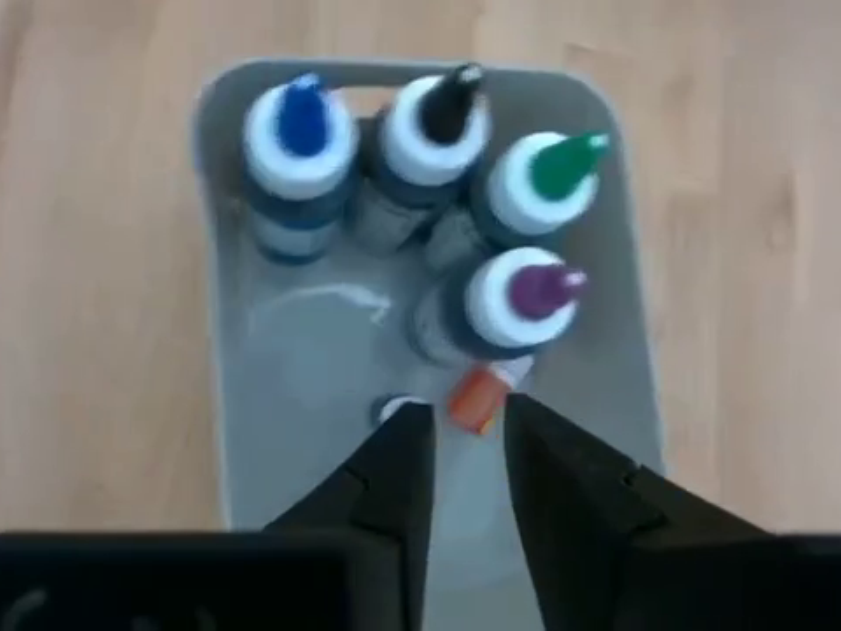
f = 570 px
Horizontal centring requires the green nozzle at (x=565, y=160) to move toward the left.
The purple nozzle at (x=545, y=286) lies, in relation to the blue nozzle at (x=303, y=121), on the right side of it in the image.
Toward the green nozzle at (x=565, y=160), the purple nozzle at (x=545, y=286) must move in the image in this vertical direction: up.
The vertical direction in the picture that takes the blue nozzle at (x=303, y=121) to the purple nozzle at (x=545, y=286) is down.
